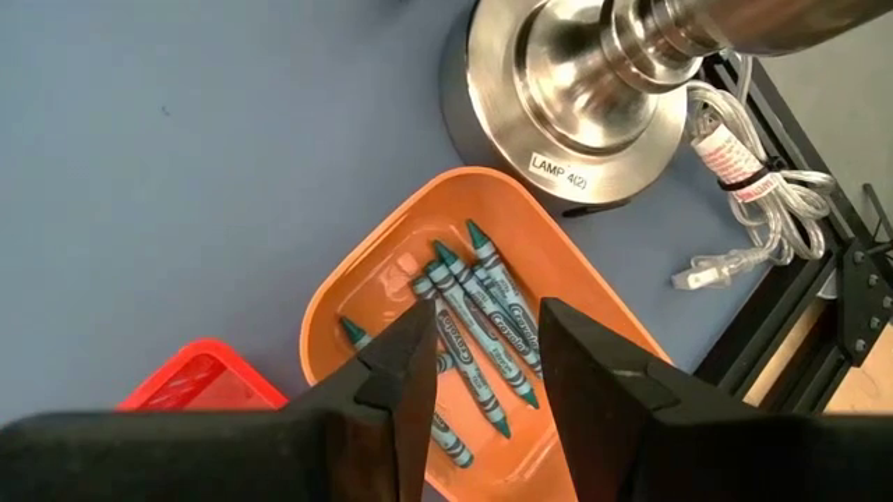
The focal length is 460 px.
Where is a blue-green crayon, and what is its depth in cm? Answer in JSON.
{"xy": [472, 318], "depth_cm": 21.4}
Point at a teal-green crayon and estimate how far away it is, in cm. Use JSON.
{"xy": [484, 248], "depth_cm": 21.6}
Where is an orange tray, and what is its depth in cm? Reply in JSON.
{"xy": [516, 472], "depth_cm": 22.2}
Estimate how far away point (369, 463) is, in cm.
4.8
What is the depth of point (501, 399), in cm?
22.5
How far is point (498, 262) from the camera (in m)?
0.218
